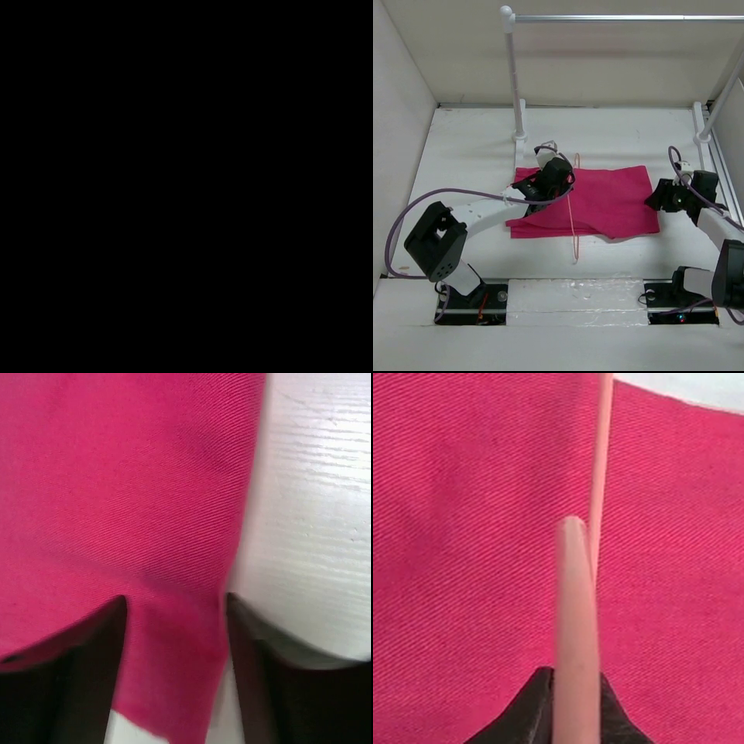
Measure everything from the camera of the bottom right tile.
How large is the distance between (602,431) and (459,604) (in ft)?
0.292

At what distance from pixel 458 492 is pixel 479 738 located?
13.9 centimetres

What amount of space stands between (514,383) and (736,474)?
0.104 meters

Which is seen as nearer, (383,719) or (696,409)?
(383,719)

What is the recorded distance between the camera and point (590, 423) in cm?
24.7

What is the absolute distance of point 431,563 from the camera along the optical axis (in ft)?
0.712

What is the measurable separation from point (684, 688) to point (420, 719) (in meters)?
0.108

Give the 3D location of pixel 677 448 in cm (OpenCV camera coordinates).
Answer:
(5.1, -4.6, 26.1)

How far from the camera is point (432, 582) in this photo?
21.6 centimetres

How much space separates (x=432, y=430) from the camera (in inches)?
8.81

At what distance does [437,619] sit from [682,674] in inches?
4.09

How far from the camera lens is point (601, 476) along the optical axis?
24.4 centimetres

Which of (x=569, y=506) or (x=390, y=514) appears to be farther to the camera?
(x=569, y=506)

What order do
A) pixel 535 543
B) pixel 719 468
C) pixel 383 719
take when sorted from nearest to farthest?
pixel 383 719, pixel 535 543, pixel 719 468

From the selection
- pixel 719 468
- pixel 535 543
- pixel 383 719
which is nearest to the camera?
pixel 383 719

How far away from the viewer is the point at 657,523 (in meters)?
0.253

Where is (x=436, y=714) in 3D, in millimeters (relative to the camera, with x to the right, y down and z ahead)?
(-42, 55, 210)

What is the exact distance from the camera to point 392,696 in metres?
0.207

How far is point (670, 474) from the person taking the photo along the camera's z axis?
0.258m

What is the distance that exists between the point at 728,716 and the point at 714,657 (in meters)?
0.027

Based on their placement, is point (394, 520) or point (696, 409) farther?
point (696, 409)

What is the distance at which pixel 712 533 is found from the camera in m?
0.260

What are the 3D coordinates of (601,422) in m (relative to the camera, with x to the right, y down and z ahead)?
(0.017, -0.053, 0.246)
